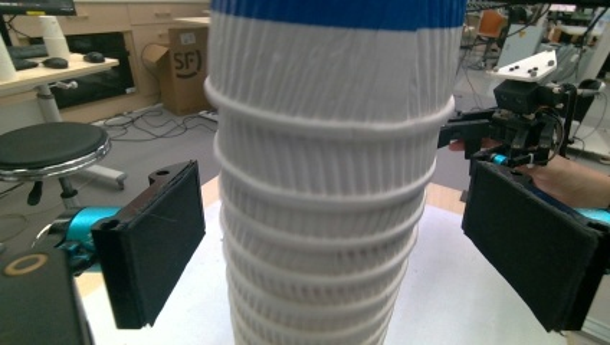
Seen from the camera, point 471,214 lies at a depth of 9.6 cm.
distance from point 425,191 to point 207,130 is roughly 235.8 cm
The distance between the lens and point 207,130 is 231.1 cm.
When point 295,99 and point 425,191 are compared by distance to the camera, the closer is point 295,99.
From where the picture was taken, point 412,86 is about 7.2 cm away.
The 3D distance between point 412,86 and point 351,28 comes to 2.0 cm.
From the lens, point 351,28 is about 6.4 cm away.
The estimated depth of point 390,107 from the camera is 7.3 cm.
